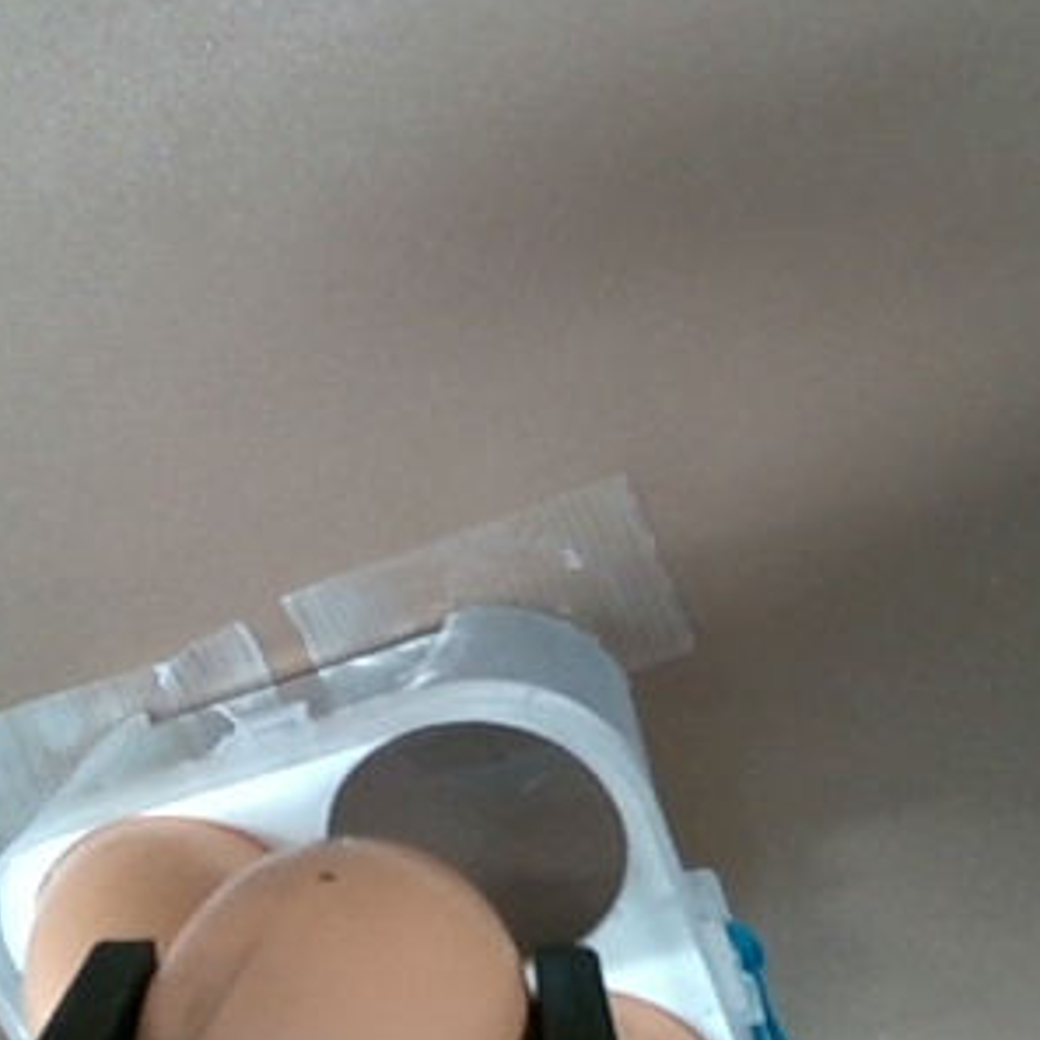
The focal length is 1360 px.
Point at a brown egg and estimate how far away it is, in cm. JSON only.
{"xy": [131, 880], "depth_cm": 18.3}
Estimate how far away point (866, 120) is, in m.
0.180
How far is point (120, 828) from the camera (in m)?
0.190
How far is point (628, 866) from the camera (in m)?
0.186
